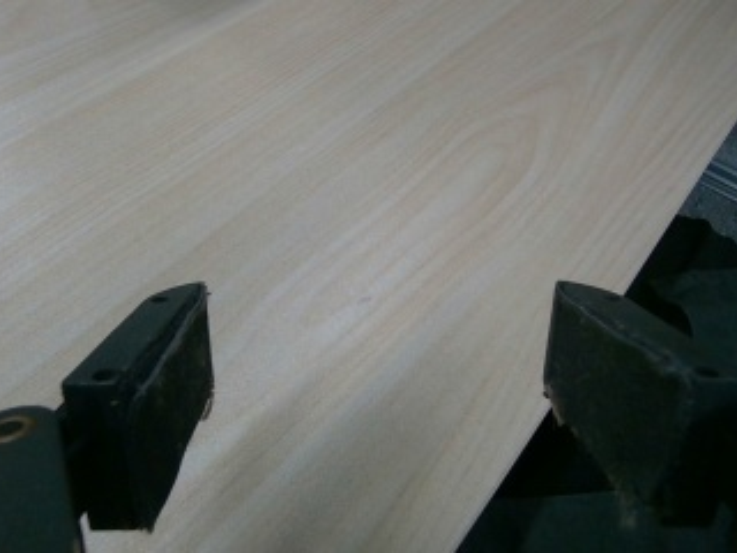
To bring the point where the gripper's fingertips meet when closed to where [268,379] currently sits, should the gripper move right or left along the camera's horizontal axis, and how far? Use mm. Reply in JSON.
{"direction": "left", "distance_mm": 31}

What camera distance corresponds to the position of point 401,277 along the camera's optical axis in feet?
0.519

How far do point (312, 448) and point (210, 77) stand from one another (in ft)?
0.501

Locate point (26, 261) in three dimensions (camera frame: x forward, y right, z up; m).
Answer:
(0.146, -0.104, 0.005)

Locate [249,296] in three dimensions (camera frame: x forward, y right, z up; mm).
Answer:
(148, -36, -6)

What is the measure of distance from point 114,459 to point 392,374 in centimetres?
8.7

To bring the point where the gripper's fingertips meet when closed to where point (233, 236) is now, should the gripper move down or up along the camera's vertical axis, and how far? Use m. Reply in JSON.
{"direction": "up", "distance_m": 0.021}

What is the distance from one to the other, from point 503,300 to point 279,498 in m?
0.087

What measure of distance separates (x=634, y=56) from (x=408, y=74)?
110mm

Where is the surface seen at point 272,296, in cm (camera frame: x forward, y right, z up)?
(14.9, -2.9, -0.6)

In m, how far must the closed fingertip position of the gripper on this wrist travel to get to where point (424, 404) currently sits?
0.038

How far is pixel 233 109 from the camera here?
191mm

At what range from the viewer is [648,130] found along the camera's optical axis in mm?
210

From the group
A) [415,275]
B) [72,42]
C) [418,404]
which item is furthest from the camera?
[72,42]

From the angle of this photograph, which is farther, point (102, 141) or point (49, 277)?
point (102, 141)

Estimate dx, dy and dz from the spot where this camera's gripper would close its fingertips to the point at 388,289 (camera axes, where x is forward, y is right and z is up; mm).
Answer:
(42, 3, 4)

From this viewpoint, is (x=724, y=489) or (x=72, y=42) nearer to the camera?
(x=724, y=489)

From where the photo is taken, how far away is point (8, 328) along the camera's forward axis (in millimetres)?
134

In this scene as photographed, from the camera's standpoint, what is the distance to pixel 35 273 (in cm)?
14.4

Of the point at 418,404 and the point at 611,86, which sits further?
the point at 611,86

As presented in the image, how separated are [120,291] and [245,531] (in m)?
0.077

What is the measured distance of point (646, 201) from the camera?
18.8cm

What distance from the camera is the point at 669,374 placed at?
0.223 ft

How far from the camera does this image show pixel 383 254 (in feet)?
0.531

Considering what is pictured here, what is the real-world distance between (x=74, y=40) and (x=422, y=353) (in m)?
0.195

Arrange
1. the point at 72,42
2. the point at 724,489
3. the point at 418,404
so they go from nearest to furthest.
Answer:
the point at 724,489, the point at 418,404, the point at 72,42

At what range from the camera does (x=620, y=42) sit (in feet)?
0.794
